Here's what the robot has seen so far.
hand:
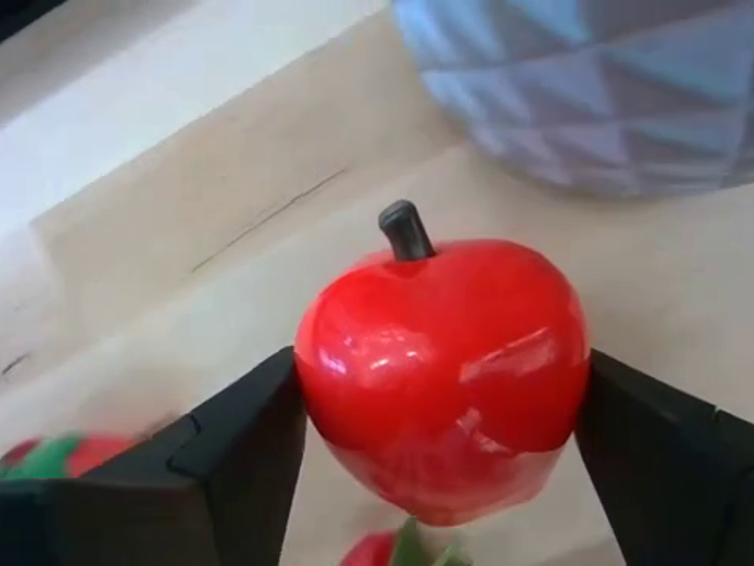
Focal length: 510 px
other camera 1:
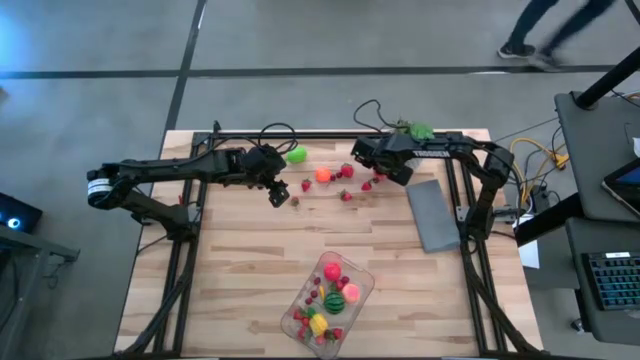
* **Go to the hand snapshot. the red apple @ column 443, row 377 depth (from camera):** 7.9 centimetres
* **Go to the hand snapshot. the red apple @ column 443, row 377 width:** 5.1 centimetres
